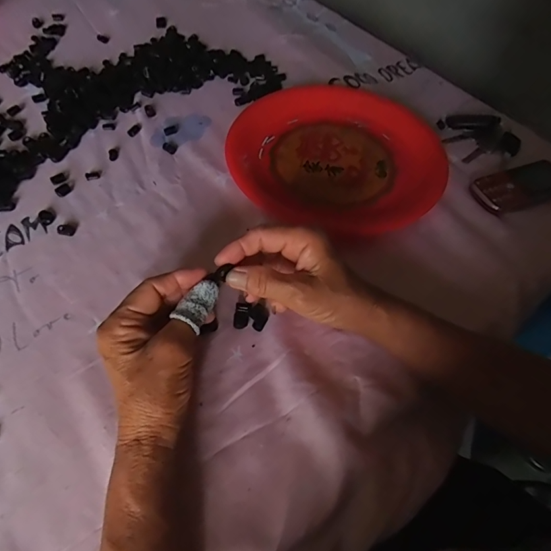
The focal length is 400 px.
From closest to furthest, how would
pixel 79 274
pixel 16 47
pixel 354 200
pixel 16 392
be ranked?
pixel 16 392
pixel 79 274
pixel 354 200
pixel 16 47

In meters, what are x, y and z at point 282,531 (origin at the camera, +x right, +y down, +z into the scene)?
(0.005, 0.181, 0.280)

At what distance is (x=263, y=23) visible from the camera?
67.8 centimetres

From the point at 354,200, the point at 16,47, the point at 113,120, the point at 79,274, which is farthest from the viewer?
the point at 16,47

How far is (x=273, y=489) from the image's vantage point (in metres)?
0.29

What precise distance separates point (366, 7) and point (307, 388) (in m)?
1.03

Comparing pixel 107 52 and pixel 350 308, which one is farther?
pixel 107 52

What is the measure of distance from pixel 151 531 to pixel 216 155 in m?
0.40

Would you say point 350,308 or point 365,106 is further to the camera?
point 365,106

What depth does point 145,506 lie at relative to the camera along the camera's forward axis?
9.59 inches

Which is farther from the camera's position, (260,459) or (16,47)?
(16,47)

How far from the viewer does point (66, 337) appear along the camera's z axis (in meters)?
0.36

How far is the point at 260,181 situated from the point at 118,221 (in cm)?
16.4

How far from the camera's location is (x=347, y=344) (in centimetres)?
37.0

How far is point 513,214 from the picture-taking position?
1.518 feet

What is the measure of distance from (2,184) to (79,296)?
0.18m

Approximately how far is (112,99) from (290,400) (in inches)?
18.37

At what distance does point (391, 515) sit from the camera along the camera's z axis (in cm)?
29.7

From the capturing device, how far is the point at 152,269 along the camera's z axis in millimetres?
407

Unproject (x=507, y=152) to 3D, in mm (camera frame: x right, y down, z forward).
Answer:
(314, -166, 538)

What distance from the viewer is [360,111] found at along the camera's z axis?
55.2 cm

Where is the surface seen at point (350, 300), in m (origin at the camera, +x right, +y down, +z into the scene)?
(0.059, 0.020, 0.316)

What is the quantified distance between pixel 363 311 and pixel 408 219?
0.19 metres
